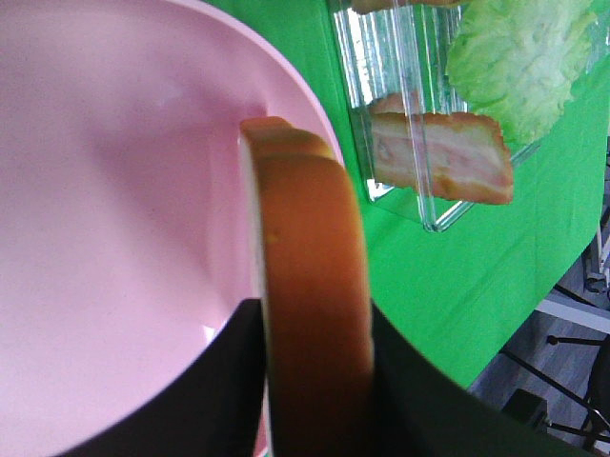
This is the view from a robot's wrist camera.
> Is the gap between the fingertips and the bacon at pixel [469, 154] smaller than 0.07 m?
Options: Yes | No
No
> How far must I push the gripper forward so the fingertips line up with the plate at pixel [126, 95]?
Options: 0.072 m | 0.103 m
0.072 m
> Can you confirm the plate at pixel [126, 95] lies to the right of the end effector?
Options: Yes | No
No
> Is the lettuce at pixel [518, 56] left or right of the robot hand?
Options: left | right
right
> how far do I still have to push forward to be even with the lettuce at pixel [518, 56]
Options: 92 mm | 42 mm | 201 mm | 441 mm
201 mm
